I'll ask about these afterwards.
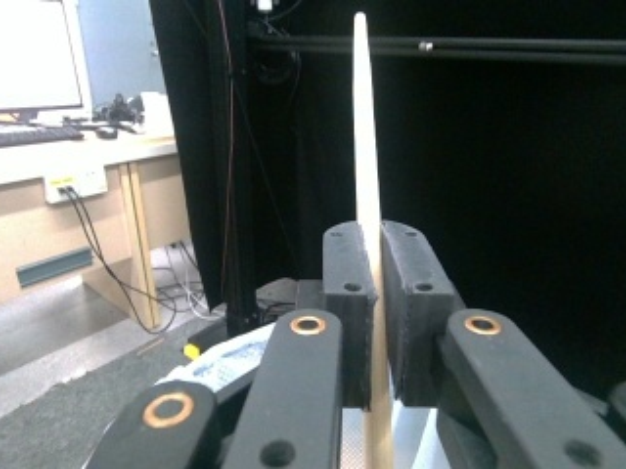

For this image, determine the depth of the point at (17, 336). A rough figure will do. about 1.6 m
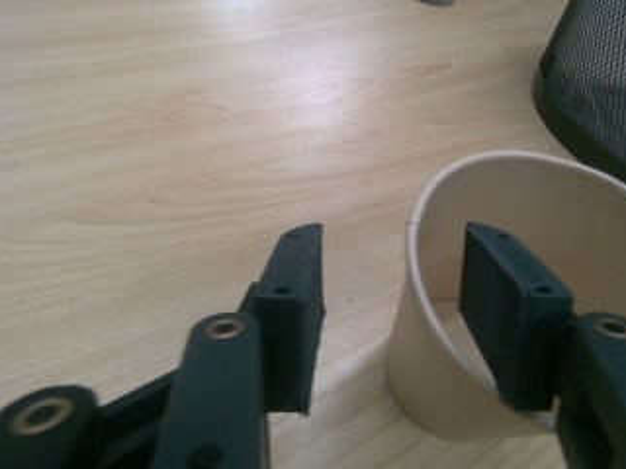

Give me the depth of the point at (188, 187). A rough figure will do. about 0.2 m
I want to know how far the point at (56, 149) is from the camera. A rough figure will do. about 0.2 m
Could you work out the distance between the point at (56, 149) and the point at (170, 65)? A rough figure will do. about 0.1 m
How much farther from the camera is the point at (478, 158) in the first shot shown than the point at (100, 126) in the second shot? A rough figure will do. 0.8 m
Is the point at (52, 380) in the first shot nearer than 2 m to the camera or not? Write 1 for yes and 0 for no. 1
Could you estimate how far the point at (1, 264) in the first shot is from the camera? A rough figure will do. about 1.2 m
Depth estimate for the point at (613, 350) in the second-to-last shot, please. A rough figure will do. about 0.9 m
